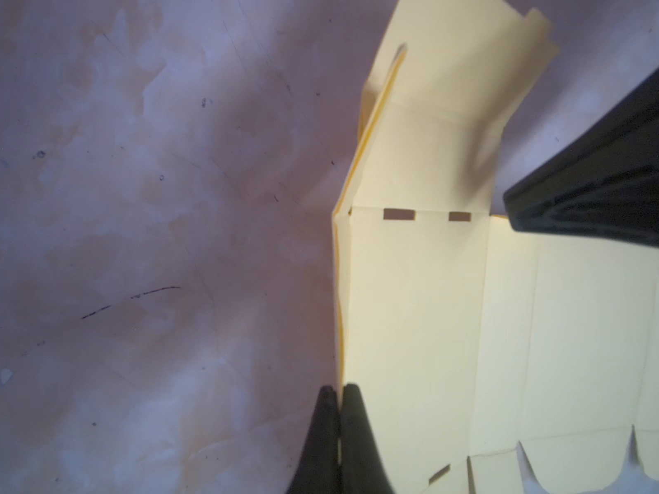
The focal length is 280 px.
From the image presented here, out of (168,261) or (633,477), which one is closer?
(168,261)

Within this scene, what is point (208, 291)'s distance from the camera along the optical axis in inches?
5.92

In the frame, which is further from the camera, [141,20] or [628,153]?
[141,20]

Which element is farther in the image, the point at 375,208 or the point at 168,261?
the point at 168,261

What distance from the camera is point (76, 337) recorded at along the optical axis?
5.63 inches

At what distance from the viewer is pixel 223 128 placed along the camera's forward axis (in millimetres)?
145

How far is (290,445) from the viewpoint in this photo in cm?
16.4

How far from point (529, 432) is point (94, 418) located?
25.8 cm

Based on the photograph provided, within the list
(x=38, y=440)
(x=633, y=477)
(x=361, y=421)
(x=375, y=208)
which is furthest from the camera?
(x=633, y=477)

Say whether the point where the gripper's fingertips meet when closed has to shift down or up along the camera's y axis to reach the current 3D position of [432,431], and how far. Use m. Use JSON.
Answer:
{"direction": "down", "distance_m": 0.049}

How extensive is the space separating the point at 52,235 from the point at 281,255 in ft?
0.353

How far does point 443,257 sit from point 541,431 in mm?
145

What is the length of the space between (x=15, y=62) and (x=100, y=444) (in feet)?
0.576

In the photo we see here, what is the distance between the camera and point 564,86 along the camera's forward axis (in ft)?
0.565

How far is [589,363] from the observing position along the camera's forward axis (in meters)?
0.184

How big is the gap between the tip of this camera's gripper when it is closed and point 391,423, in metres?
0.069

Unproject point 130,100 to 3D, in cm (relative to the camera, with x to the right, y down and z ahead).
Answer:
(-9.6, -6.7, 13.8)

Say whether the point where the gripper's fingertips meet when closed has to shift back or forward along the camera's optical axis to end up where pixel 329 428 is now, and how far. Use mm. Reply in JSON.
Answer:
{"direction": "back", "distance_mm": 21}

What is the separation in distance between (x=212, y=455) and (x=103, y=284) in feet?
0.339

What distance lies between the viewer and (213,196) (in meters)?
0.147

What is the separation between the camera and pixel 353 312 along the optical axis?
12.4 centimetres

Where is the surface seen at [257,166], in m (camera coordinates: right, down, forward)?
(-0.038, -0.040, 0.149)

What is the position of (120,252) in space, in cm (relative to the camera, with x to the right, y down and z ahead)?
(-10.4, 0.2, 14.3)

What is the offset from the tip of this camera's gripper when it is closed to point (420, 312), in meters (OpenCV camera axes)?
(0.044, -0.018, 0.047)

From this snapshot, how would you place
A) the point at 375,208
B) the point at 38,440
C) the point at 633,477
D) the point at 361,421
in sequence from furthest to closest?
the point at 633,477
the point at 38,440
the point at 375,208
the point at 361,421

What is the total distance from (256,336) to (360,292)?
2.69 inches

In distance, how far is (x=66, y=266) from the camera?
0.459ft
